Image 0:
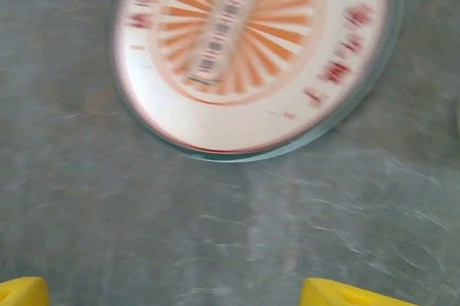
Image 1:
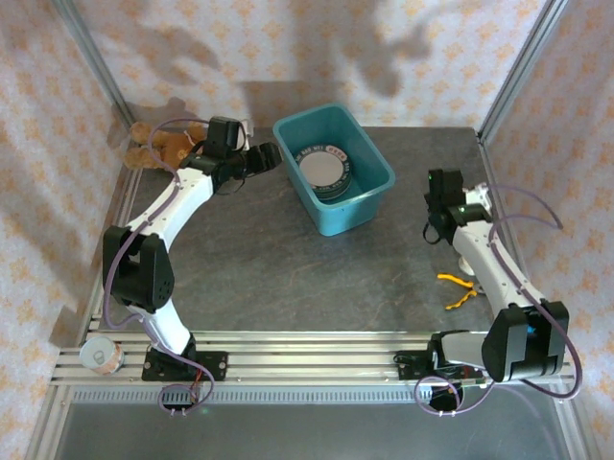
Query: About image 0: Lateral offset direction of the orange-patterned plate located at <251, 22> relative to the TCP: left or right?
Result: right
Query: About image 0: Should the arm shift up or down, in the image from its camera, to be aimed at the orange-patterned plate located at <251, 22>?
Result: up
